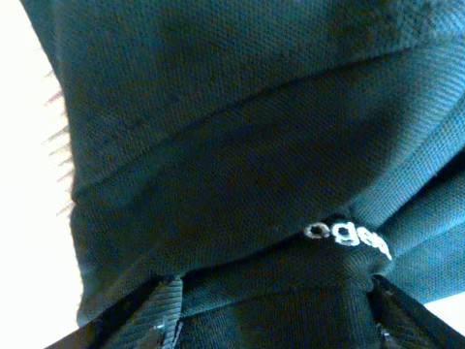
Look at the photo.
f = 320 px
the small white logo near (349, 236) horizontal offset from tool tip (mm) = 20 to the right
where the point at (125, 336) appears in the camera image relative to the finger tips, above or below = below
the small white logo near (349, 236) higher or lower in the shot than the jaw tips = higher
